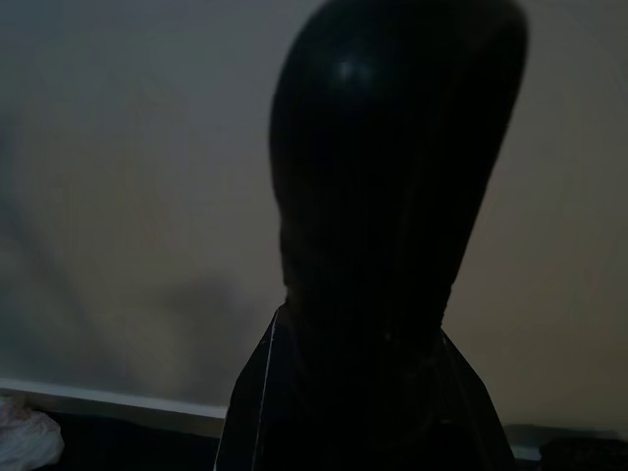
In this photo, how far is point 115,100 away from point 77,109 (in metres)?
0.032

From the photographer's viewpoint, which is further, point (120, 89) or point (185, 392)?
point (185, 392)

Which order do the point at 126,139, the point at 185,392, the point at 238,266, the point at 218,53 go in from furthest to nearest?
the point at 185,392 → the point at 238,266 → the point at 126,139 → the point at 218,53

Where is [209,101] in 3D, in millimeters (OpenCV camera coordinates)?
(-67, -85, 259)

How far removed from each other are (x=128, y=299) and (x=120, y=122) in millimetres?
220

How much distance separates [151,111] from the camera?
0.270 metres

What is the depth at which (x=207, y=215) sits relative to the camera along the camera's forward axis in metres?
0.327

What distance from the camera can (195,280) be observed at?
0.387m

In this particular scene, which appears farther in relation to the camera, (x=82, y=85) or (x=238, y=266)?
(x=238, y=266)

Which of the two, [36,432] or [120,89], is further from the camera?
[36,432]

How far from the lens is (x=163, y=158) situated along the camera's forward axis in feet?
0.968

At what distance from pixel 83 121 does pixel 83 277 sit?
0.194 m

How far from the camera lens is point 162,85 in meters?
0.256

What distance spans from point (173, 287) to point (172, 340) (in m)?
0.104

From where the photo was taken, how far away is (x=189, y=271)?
0.380 meters

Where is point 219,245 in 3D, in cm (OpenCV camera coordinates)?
(-8.2, 1.2, 34.9)

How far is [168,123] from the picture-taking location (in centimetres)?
27.4

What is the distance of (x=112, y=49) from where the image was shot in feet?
0.801

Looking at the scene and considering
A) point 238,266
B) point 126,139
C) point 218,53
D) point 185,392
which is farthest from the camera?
point 185,392

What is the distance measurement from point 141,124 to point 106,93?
0.028 meters

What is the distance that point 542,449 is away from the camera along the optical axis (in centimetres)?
45.1

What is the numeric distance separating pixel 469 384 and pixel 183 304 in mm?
379

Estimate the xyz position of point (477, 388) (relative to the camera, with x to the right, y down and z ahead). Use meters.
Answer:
(0.035, 0.033, 0.083)
